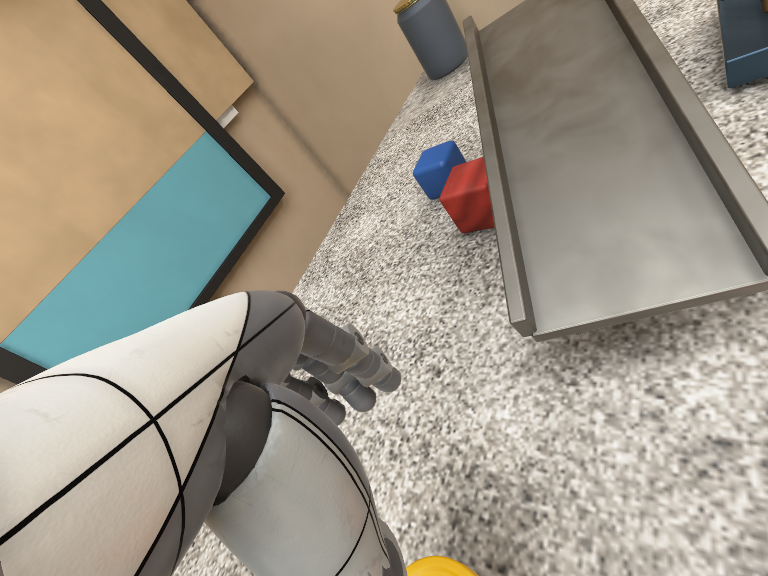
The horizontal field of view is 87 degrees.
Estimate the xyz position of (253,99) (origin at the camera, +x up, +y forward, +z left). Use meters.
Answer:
(0.648, 1.382, 0.449)

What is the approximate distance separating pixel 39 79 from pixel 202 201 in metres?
0.43

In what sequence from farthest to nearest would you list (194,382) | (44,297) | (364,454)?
1. (44,297)
2. (364,454)
3. (194,382)

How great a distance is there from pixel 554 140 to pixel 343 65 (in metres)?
1.05

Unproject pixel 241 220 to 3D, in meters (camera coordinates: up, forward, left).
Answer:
(0.214, 1.273, 0.451)

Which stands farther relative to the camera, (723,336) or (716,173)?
(723,336)

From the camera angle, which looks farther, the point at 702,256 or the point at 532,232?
the point at 532,232

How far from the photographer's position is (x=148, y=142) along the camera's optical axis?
1.09 meters

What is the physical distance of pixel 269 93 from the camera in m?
1.39

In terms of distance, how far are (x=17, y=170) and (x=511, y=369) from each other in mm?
1113

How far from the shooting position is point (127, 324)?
1.02m

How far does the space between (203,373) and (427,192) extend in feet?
1.70

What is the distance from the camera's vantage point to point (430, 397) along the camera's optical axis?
36.2cm

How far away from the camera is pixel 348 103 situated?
4.291 ft

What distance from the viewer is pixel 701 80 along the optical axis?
1.350 feet

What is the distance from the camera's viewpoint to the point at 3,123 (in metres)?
0.87

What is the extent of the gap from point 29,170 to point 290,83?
767 millimetres

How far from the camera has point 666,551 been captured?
0.21 metres

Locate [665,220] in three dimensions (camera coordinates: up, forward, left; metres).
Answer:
(0.043, 0.256, -0.179)

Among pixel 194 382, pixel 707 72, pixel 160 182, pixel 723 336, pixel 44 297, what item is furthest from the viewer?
pixel 160 182

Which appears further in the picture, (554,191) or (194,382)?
(554,191)

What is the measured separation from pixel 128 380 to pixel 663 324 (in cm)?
32.3

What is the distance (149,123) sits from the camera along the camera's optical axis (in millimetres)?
1093
